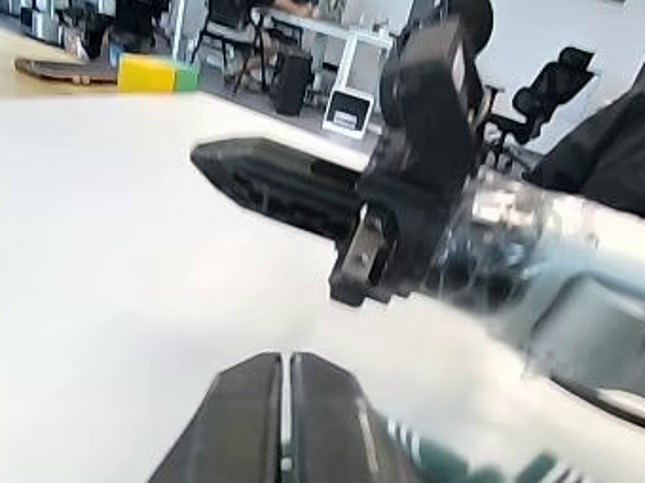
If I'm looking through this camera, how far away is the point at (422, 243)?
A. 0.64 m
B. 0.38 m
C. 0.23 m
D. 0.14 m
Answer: C.
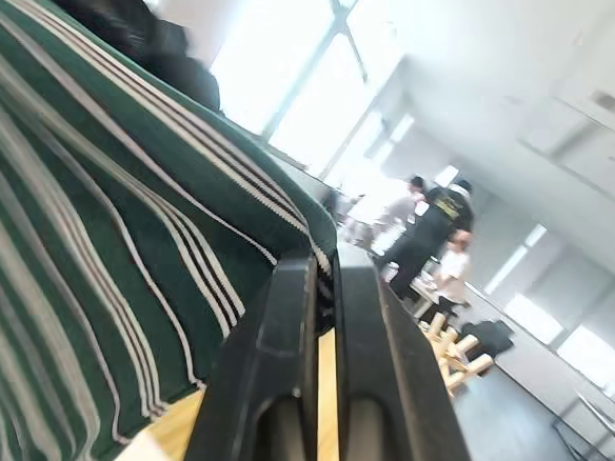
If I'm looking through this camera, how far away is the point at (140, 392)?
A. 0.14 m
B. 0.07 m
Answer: A.
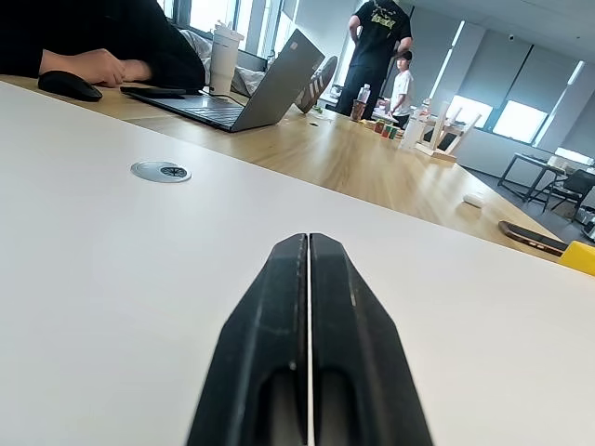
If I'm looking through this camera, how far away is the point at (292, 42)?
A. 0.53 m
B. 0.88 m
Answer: A.
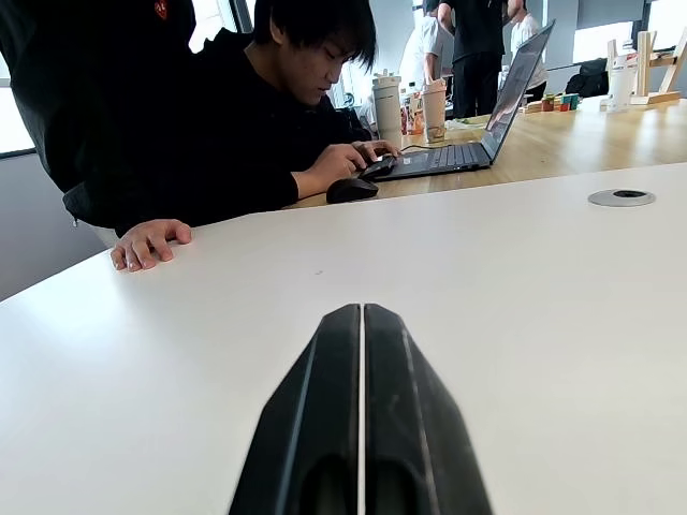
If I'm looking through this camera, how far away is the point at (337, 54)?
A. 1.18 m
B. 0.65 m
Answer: B.
